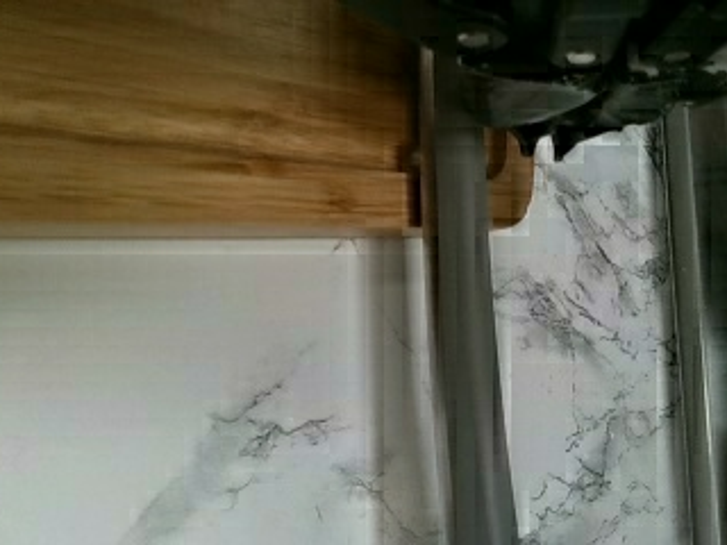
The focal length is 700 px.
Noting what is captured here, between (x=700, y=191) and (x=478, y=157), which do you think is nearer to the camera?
(x=478, y=157)

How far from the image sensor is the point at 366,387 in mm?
192

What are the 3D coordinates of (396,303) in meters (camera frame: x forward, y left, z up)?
(0.202, -0.010, -0.009)

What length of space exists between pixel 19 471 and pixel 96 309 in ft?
0.108

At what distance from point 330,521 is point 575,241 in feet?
0.481

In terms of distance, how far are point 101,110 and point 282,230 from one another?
47 millimetres

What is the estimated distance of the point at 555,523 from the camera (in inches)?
9.54

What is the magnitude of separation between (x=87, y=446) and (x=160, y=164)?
58 mm

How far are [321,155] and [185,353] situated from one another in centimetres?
5.4

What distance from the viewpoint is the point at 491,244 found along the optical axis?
0.772ft

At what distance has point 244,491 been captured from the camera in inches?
6.52

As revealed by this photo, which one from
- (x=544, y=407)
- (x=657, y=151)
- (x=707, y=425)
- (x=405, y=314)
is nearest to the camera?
(x=405, y=314)

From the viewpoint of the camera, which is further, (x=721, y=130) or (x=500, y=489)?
(x=721, y=130)

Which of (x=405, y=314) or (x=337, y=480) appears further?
(x=405, y=314)

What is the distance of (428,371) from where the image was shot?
0.208m

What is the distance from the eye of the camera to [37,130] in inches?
4.91

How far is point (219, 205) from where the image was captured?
5.73 inches

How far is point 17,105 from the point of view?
0.123 meters

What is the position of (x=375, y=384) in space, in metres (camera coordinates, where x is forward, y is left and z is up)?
(0.194, -0.003, -0.031)

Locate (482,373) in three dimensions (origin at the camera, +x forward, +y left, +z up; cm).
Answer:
(16.4, -2.8, -2.4)

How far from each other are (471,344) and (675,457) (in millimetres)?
190

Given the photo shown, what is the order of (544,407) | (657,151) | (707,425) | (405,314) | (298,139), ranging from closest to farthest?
(298,139), (405,314), (544,407), (707,425), (657,151)

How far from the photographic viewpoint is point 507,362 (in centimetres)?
23.4
